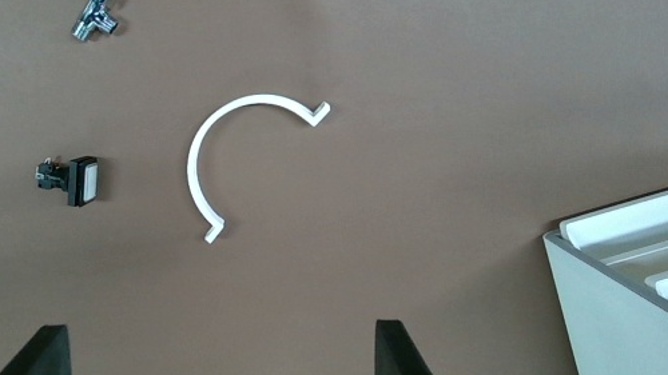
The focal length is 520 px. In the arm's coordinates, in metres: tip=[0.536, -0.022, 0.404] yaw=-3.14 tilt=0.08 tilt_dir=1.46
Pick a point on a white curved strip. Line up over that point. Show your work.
White curved strip: pixel (255, 99)
Spot straight below the gripper: (252, 132)
Error right in the image ≈ 0.004 m
Error up in the image ≈ 0.036 m
Image right, in the arm's axes = (cos(yaw), sin(yaw)) = (cos(-3.14), sin(-3.14)) = (-1.000, -0.002)
Image up, in the arm's axes = (-sin(yaw), cos(yaw)) = (0.002, -1.000)
Move = error right · image right + error up · image up = 0.004 · (-1.000, -0.002) + 0.036 · (0.002, -1.000) = (-0.004, -0.036) m
Target = tip + move = (0.536, -0.022) + (-0.004, -0.036) = (0.532, -0.058) m
Distance to move = √((-0.004)² + (-0.036)²) = 0.036 m
Already lined up (within 0.02 m)? 0.036 ≥ 0.02, so no
